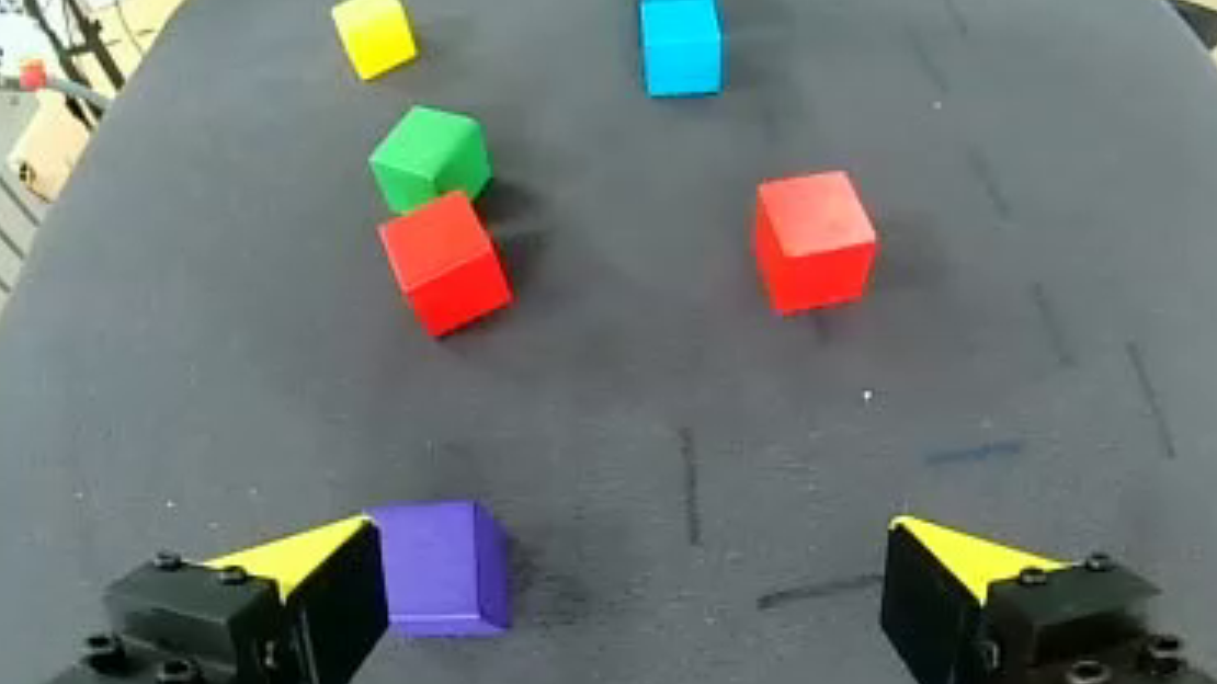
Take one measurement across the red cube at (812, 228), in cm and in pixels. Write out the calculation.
Real size: about 4.0 cm
Edges: (802, 178), (828, 303)
Size in the image = sqrt((828 - 802)^2 + (303 - 178)^2) = 128 px
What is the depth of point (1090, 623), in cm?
6.3
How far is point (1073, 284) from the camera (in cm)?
22.3
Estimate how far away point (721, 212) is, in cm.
24.7
